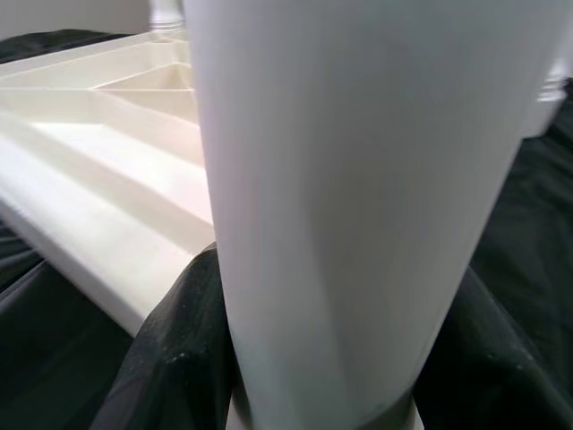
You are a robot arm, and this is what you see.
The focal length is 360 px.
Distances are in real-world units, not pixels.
### How far is it from the spot at pixel (x=400, y=370) over to the spot at pixel (x=322, y=109)?
I get 1.6 in.

### distance camera the spot at pixel (x=322, y=109)
The depth is 1.9 in.

### the depth at the spot at pixel (x=323, y=373)?
About 2.2 in.

### Need depth of the spot at pixel (x=462, y=313) from the camera.
The spot at pixel (x=462, y=313) sits about 2.3 in away.

